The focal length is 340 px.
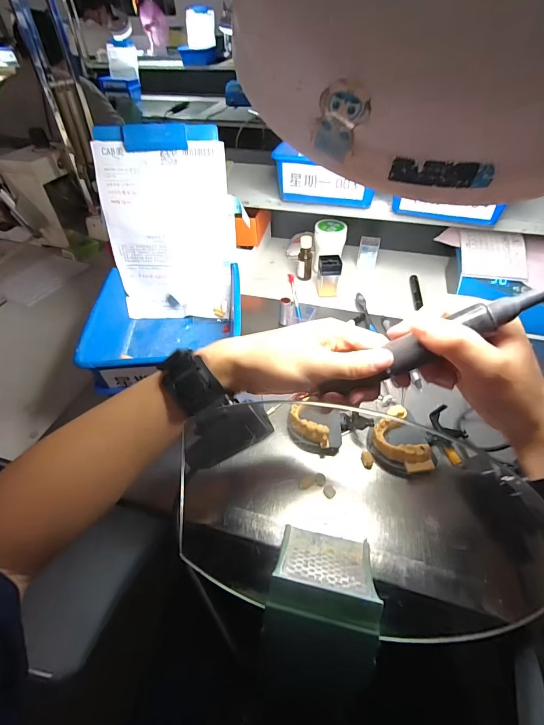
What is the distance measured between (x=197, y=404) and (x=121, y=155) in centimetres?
32.3

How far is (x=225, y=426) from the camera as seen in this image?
27.3 centimetres

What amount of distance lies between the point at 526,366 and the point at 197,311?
1.209ft

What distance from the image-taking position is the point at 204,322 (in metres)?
0.461

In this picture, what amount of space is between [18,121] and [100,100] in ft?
1.179

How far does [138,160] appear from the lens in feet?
1.303

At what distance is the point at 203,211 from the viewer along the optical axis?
0.426 metres

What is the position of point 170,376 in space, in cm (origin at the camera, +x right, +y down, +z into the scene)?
(-7.7, 1.1, 25.9)

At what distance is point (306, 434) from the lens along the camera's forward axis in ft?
1.214

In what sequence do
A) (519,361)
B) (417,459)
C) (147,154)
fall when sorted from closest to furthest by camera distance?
1. (519,361)
2. (417,459)
3. (147,154)

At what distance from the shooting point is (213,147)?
0.397 metres

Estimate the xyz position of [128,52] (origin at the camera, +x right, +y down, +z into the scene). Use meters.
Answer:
(-0.783, -1.694, 1.865)

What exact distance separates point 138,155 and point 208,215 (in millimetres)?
99

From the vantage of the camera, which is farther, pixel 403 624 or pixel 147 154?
pixel 147 154

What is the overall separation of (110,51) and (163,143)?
7.219 feet

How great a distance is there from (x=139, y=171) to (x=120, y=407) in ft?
0.974

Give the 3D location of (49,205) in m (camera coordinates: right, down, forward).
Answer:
(-0.430, -0.303, 0.661)

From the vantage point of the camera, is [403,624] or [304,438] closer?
[403,624]

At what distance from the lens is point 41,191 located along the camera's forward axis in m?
0.638

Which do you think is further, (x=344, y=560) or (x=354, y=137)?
(x=344, y=560)

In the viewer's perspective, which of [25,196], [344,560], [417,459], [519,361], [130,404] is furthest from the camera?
[25,196]

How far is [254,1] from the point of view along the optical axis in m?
0.167

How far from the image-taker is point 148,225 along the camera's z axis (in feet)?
1.399
